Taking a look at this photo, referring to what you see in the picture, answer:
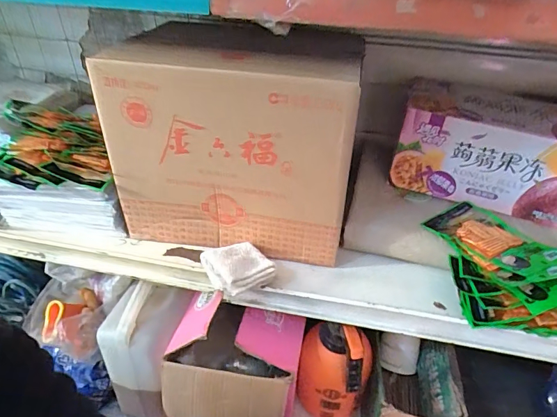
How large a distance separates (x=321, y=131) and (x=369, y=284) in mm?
249

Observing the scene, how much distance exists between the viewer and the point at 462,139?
0.569m

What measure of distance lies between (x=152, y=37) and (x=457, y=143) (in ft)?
1.510

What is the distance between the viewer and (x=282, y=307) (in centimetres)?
56.9

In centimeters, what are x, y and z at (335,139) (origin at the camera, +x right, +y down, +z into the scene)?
(7.2, -8.8, 50.4)

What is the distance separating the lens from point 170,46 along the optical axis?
550 mm

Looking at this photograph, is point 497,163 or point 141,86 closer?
point 141,86

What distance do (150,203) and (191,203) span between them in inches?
2.57

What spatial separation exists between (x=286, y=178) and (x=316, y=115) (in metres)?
0.102

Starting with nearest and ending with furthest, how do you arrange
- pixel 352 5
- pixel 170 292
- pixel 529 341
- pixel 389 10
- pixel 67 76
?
pixel 352 5 < pixel 389 10 < pixel 529 341 < pixel 170 292 < pixel 67 76

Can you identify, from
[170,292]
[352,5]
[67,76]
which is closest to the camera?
[352,5]

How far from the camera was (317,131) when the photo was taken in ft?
1.626

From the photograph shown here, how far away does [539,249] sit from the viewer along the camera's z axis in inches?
20.82

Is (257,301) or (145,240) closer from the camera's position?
(257,301)

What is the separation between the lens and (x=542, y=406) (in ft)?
2.305

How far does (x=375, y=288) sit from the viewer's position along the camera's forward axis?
1.941 ft

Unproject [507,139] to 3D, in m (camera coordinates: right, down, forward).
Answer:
(0.321, -0.097, 0.549)

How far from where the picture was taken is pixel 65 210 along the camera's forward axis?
2.065 ft

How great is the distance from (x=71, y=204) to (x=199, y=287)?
0.766 ft

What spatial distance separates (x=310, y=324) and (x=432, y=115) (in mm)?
435

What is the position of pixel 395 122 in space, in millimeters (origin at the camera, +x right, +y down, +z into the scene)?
(216, -158, 727)

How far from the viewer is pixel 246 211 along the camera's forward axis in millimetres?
588

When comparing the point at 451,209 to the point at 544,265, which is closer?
the point at 544,265
